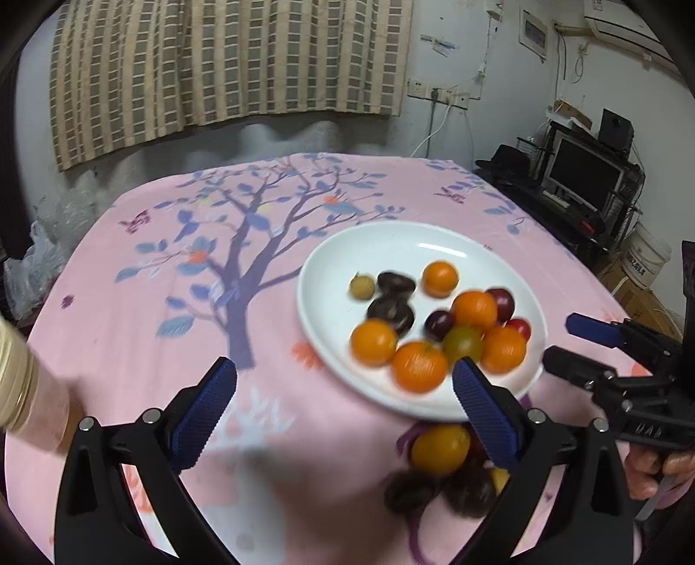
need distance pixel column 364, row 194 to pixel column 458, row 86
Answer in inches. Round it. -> 40 inches.
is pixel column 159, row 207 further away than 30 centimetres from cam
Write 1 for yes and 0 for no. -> 1
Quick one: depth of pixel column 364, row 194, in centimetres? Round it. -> 46 centimetres.
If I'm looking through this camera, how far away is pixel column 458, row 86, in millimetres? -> 902 millimetres.
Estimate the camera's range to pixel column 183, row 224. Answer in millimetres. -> 353 millimetres.
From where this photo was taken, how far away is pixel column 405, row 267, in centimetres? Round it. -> 31 centimetres.
